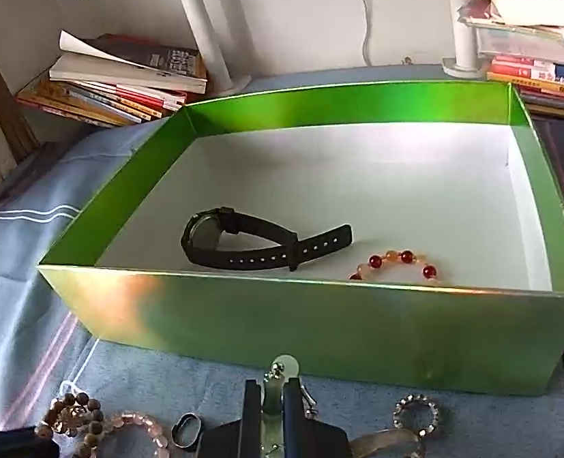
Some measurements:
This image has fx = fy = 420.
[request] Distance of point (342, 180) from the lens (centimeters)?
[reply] 33.3 cm
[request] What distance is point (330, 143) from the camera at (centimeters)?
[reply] 34.2 cm
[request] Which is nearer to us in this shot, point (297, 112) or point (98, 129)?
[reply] Point (297, 112)
